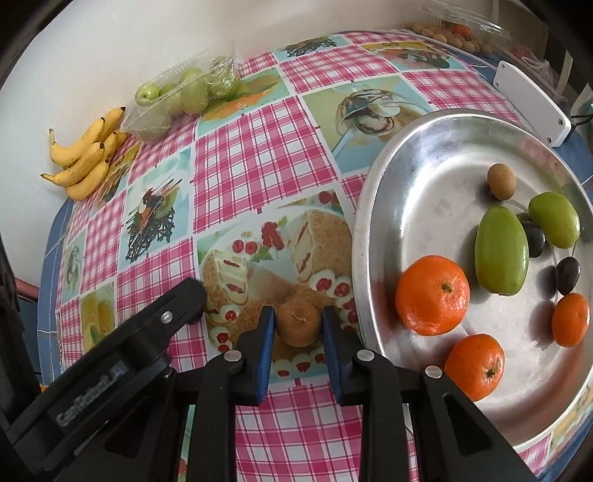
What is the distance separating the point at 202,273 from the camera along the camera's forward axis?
16.3 centimetres

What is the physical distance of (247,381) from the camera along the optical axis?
0.223ft

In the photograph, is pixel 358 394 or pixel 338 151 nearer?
pixel 358 394

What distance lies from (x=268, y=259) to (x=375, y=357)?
96mm

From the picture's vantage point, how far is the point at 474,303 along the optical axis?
105 millimetres

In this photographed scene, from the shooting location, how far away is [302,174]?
0.540 feet

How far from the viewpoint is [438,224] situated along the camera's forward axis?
125 mm

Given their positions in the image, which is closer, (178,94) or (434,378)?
(434,378)

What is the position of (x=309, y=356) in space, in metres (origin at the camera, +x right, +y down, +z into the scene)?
(0.008, 0.060, 0.125)

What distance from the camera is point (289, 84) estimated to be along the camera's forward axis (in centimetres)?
20.8

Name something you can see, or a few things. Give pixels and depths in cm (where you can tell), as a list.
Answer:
- white box [532, 105]
- metal tray [374, 207]: 10.9 cm
- small brown round fruit [298, 322]: 11.4 cm

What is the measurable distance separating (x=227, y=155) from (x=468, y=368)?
241 millimetres

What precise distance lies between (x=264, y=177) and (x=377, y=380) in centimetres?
16.1

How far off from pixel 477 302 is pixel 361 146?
14.0cm

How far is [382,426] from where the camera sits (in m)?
0.04

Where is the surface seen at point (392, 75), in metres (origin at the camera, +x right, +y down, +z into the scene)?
(0.107, -0.199, 0.176)

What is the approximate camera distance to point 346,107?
17.6cm

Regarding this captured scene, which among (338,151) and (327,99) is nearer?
(338,151)
